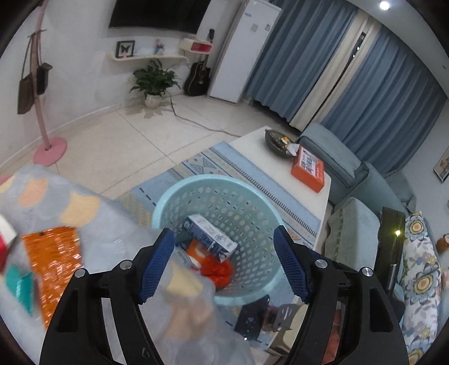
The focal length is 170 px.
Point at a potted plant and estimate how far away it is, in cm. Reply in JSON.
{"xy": [153, 84], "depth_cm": 136.7}
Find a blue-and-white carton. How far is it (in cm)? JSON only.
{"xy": [209, 237], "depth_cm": 37.4}
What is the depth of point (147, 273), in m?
0.070
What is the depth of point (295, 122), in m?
2.337
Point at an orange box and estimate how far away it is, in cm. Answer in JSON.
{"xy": [309, 168], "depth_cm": 96.2}
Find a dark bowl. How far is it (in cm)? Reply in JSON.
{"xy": [276, 143], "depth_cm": 100.2}
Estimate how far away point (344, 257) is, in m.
0.857
